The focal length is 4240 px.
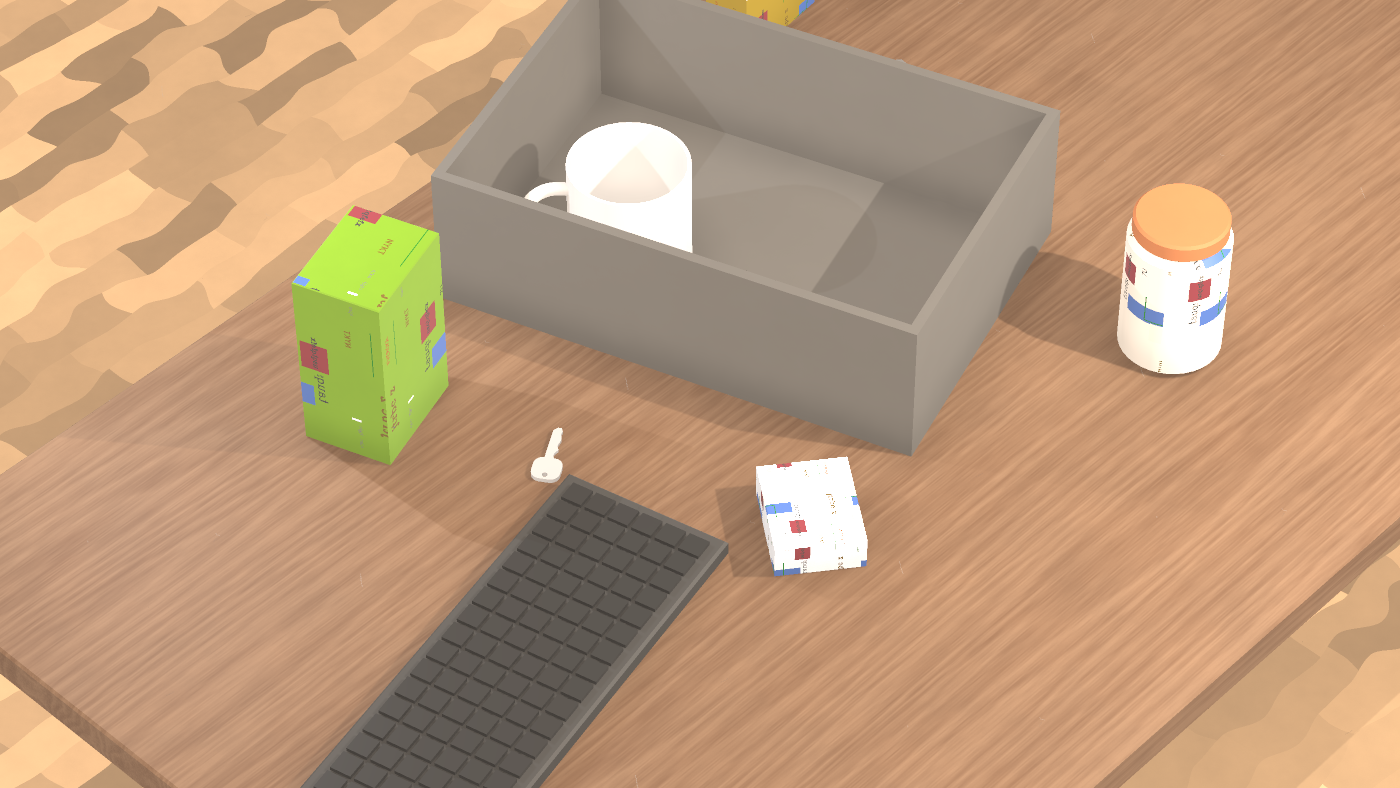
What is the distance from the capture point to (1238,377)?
306.3cm

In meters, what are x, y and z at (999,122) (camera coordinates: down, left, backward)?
(-0.199, -0.220, -3.112)

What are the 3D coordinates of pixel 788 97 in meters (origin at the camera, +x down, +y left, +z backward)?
(-0.223, -0.067, -3.193)

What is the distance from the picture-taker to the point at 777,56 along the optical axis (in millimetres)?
3170

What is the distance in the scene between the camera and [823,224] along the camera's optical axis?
3.175m

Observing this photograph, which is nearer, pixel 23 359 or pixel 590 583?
pixel 590 583

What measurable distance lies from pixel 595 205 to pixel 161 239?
4.432 feet

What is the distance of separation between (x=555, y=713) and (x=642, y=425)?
0.291 meters

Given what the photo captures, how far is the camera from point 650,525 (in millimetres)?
2938

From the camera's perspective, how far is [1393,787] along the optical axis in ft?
12.520

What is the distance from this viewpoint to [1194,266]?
9.799ft

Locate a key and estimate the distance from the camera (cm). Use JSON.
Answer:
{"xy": [549, 462], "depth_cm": 300.0}

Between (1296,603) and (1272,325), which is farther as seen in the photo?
(1272,325)

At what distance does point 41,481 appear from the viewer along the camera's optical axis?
2.992m

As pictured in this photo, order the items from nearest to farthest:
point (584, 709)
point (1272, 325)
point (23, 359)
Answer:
point (584, 709) → point (1272, 325) → point (23, 359)

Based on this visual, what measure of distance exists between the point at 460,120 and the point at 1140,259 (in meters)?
1.579

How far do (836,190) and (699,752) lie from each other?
0.560 metres

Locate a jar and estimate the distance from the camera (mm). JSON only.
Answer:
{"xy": [1175, 279], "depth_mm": 2992}

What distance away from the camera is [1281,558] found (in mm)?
2938
